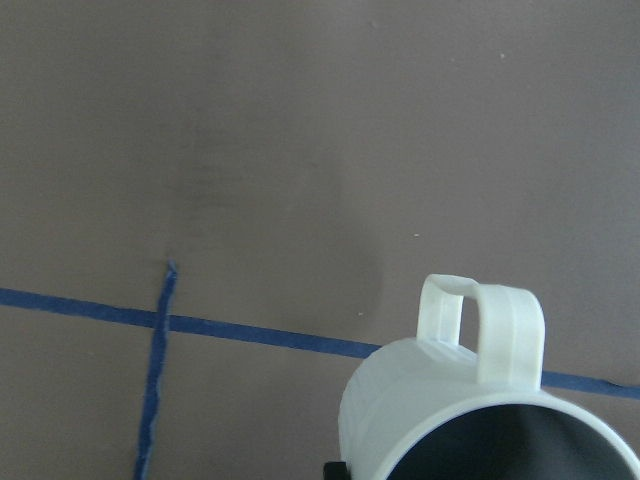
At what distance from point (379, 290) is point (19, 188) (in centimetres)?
22.5

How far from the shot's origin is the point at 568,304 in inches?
12.01

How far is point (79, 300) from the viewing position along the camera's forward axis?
0.279m

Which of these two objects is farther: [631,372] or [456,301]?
[631,372]

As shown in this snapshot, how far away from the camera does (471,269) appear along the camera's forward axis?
29.9cm

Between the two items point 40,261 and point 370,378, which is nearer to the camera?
point 370,378

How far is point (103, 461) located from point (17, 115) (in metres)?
0.214

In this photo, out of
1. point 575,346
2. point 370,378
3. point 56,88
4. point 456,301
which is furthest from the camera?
point 575,346

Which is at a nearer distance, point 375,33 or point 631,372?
point 375,33

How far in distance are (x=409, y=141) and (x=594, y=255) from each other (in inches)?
5.68

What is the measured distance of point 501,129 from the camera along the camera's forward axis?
298 mm

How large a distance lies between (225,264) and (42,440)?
153mm

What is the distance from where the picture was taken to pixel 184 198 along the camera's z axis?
28.3cm

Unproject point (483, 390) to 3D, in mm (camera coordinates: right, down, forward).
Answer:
(54, 49, 153)

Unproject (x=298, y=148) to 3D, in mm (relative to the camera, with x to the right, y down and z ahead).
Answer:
(-14, -58, 287)

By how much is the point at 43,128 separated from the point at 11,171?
32 millimetres

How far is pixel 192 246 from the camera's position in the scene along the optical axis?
0.284 metres

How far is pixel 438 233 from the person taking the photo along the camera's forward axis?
297 mm

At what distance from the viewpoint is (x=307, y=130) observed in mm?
288

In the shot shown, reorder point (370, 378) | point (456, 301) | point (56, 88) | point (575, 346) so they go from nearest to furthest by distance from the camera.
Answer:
point (370, 378) < point (456, 301) < point (56, 88) < point (575, 346)

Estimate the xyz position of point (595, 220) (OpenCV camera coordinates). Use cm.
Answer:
(18.1, -1.5, 30.5)

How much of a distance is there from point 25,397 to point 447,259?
27.2cm

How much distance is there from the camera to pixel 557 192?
0.302 m
